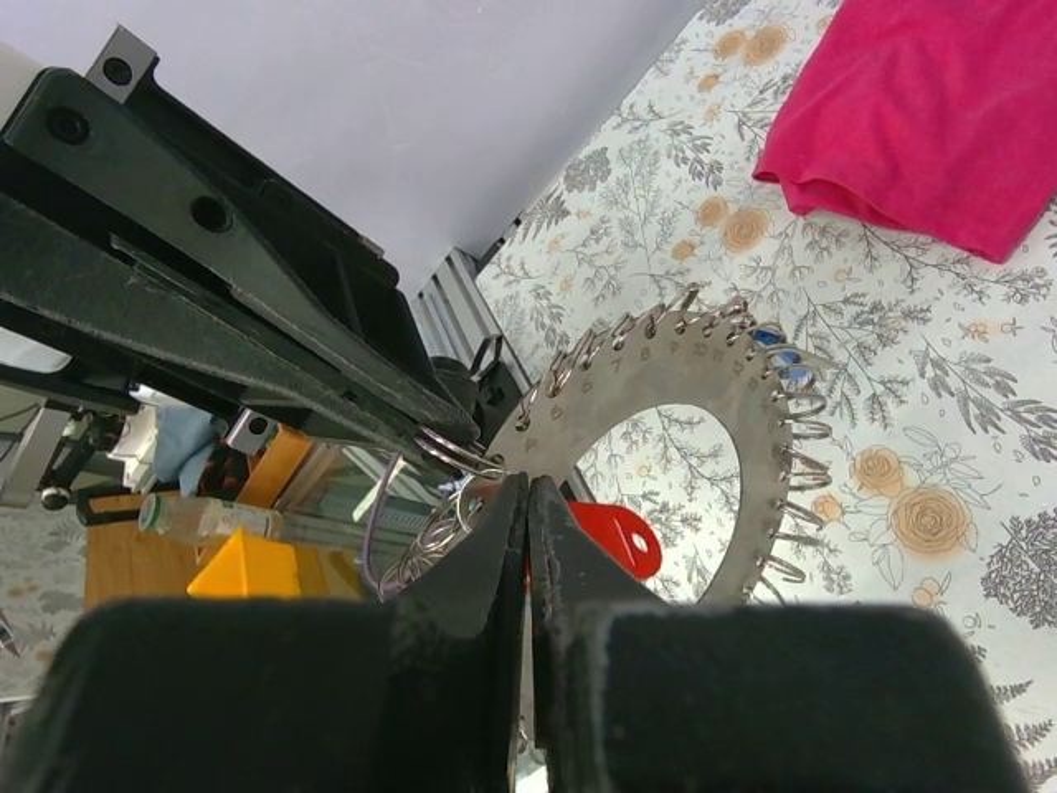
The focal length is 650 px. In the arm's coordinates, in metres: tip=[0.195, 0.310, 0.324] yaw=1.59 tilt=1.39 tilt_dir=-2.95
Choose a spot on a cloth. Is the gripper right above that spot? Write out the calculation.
Cloth: at (925, 116)
Spot straight below the gripper: (918, 615)
Error right in the picture ≈ 0.083 m
Error up in the picture ≈ 0.296 m
Picture right, in the arm's axes = (cos(yaw), sin(yaw)) = (cos(1.59), sin(1.59)) = (-0.019, 1.000)
Picture up, in the arm's axes = (-sin(yaw), cos(yaw)) = (-1.000, -0.019)
Move = error right × picture right + error up × picture up = 0.083 × (-0.019, 1.000) + 0.296 × (-1.000, -0.019) = (-0.298, 0.077) m
Goal = tip + move = (0.195, 0.310) + (-0.298, 0.077) = (-0.103, 0.387) m
Length of the move = √((-0.298)² + 0.077²) = 0.308 m
Lined up (within 0.02 m)? 0.308 ≥ 0.02, so no
